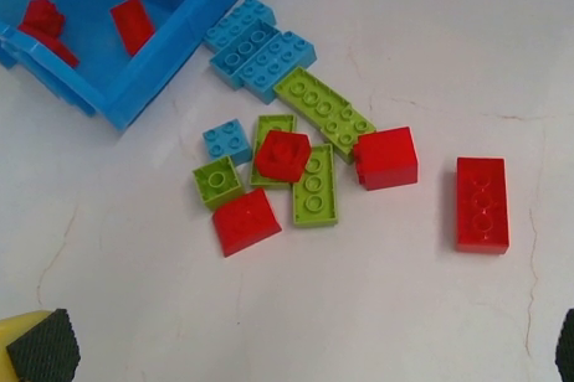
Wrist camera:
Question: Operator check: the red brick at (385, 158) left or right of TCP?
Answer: Confirmed: right.

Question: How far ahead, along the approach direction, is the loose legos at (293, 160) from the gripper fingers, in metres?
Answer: 0.25 m along the approach axis.

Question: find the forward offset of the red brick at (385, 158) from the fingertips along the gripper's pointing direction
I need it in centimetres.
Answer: About 24 cm along the axis.

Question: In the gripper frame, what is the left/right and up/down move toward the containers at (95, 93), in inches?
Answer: In the gripper's own frame, pointing the fingers straight at the containers at (95, 93) calls for a shift of 7 in to the left and 2 in down.

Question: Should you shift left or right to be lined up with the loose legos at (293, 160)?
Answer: Left, as far as I can tell.

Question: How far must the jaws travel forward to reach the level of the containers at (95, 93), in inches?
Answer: The containers at (95, 93) is 12 in ahead.

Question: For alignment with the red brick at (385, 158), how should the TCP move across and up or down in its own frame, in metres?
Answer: To center the red brick at (385, 158) on the tool axis, the gripper moves 0.05 m to the right and 0.08 m down.

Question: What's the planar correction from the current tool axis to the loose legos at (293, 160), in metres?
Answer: Go 0.01 m to the left and 0.09 m down.

